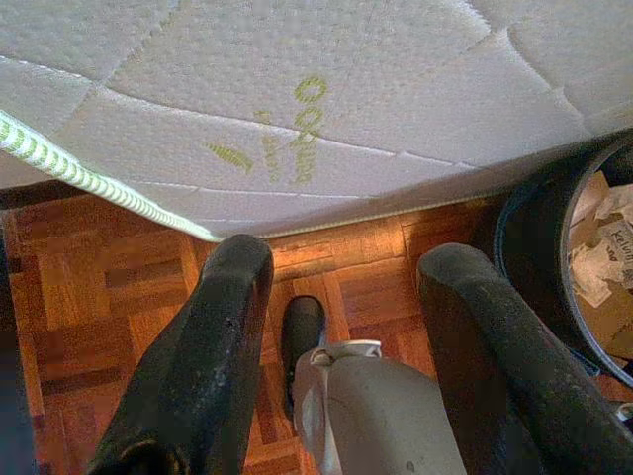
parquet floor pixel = column 100, row 287
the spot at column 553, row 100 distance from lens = 24 centimeters
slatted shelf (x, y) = no slatted shelf in view
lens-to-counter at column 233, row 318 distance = no counter in this image
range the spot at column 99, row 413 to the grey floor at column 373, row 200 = not in the image
